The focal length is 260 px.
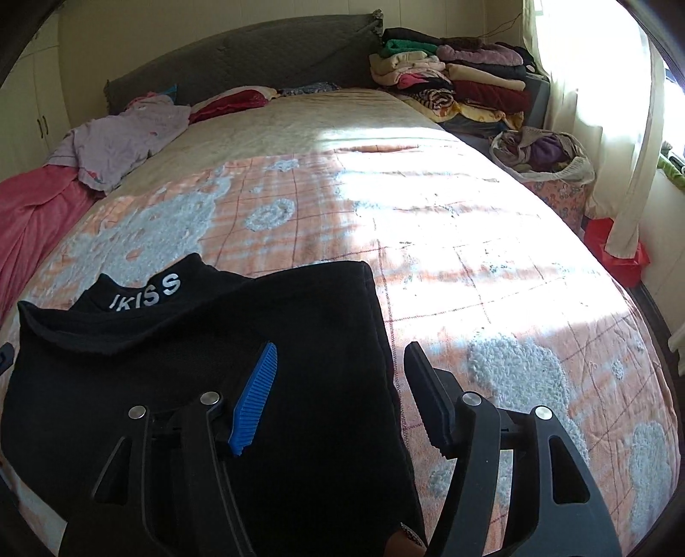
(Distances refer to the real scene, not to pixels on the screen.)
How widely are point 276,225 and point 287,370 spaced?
17.9cm

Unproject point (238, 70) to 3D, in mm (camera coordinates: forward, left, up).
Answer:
(1224, 674, 1395)

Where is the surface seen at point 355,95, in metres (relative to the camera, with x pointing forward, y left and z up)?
(1.024, -0.072, 0.881)

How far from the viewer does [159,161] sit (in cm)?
60.8

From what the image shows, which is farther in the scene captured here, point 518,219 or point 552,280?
point 518,219

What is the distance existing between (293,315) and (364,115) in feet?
2.40

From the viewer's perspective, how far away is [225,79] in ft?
4.10

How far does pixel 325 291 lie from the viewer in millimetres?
177

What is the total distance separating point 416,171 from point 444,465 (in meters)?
0.38

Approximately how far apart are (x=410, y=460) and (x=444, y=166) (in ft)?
1.34

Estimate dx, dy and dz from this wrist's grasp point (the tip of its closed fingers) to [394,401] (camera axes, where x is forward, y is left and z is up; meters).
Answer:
(0.002, -0.029, -0.029)

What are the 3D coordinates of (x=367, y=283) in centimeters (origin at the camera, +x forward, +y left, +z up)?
(18.1, -1.9, -0.2)

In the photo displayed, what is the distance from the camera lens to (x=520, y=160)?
89.4 cm

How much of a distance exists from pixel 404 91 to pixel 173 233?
135.4 centimetres

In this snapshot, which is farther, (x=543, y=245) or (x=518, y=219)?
(x=518, y=219)

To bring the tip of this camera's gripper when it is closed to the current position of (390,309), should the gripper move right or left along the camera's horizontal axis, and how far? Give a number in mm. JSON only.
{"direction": "right", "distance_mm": 36}

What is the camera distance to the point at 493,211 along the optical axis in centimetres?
28.2

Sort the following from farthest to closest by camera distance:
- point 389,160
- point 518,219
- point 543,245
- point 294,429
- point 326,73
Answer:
point 326,73
point 389,160
point 518,219
point 543,245
point 294,429

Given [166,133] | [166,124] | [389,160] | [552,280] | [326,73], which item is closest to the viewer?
[552,280]

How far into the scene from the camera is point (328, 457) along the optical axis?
0.11 metres

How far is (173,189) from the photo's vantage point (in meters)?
0.39

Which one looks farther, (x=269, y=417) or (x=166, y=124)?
(x=166, y=124)

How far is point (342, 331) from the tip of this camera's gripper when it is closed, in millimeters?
32

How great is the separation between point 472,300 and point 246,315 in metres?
0.17

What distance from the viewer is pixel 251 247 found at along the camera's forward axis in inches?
10.02

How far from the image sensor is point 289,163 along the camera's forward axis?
42.0cm

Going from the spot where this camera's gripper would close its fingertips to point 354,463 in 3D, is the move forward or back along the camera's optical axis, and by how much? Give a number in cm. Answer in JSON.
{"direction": "back", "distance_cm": 2.3}
